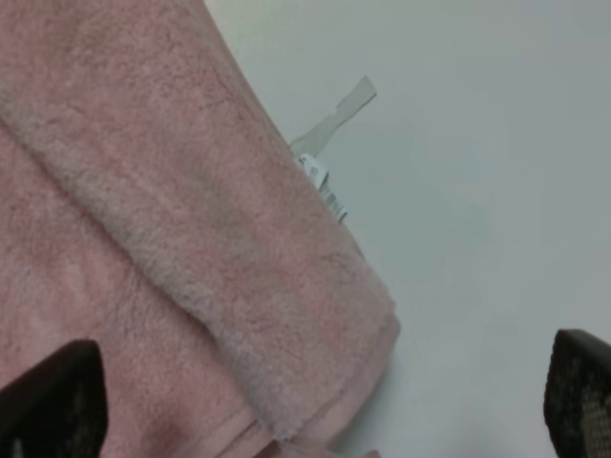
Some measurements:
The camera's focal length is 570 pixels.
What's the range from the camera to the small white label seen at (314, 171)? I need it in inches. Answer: 8.0
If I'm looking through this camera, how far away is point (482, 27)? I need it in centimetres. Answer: 21.7
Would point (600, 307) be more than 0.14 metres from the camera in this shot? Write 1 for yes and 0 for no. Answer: 1
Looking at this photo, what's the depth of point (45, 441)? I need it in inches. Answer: 3.7
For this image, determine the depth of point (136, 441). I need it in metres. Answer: 0.181
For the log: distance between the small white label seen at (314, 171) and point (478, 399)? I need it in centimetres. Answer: 10.8
